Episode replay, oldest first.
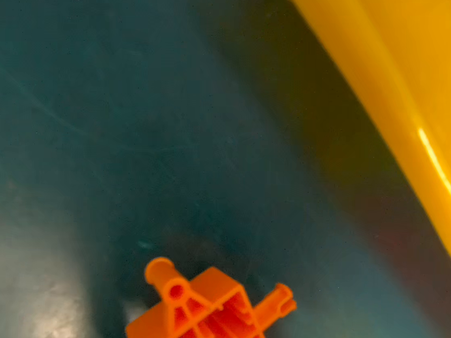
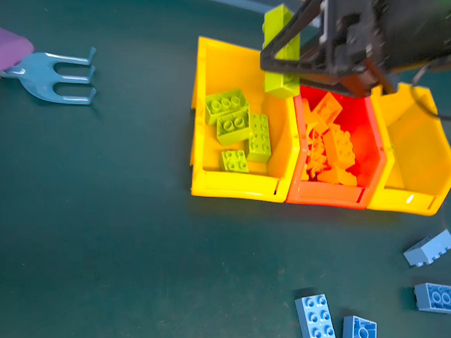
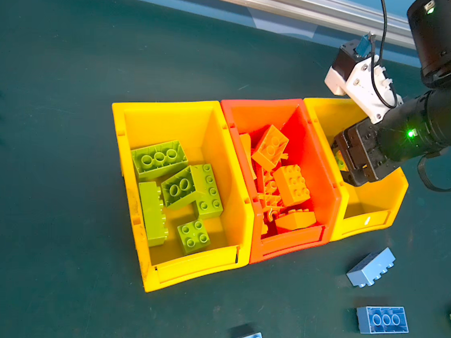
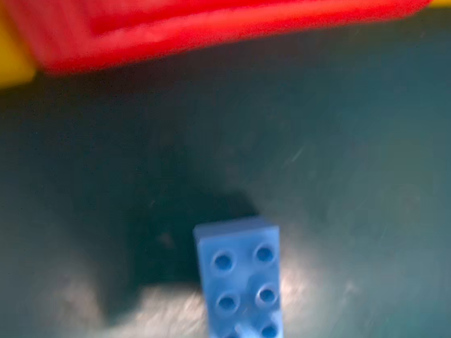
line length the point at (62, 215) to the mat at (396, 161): 0.15 meters.
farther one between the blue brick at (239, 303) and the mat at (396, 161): The mat.
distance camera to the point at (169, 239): 0.11 meters.
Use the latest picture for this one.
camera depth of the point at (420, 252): 0.14 meters.
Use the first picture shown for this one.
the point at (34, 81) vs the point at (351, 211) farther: The point at (351, 211).
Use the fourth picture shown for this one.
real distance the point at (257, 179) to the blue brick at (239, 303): 0.05 meters.
